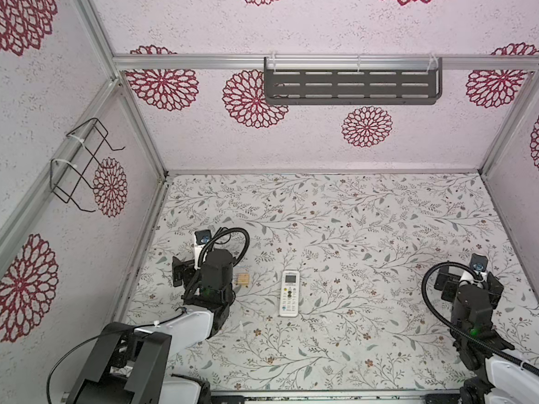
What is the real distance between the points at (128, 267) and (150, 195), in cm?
28.9
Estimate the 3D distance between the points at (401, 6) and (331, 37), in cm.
18.8
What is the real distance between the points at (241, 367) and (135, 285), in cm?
39.7
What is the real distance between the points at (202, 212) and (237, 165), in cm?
23.4
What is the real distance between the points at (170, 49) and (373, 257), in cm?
82.0
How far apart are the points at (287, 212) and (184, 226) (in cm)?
33.0
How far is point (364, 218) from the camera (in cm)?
110.4
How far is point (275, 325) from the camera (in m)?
0.885
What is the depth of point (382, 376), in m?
0.806
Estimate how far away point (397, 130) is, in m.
1.160
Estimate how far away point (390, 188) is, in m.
1.195
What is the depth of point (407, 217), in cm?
110.8
